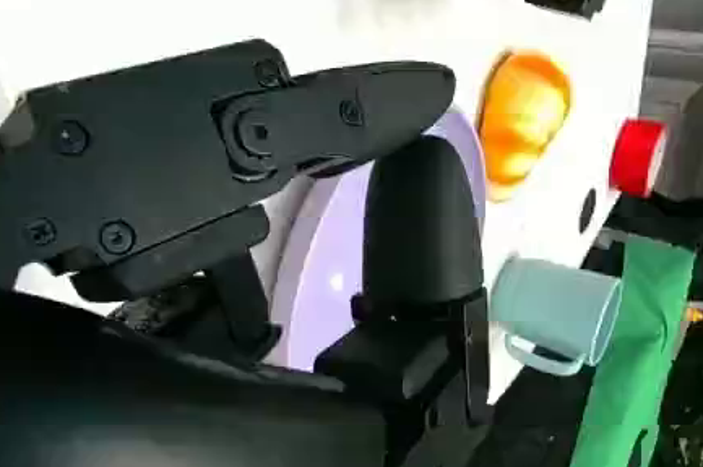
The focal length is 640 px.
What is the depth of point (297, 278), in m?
0.26
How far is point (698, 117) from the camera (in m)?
2.21
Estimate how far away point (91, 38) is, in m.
0.17
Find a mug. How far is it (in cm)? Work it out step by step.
Pixel: (556, 317)
Opposite edges: (539, 368), (562, 265)
Apparent size = √((562 - 539)² + (368 - 265)²) = 106 px
True size ≈ 9.1 cm
Depth = focal length × true size / apparent size = 640 × 9.1 / 106 = 54.9 cm
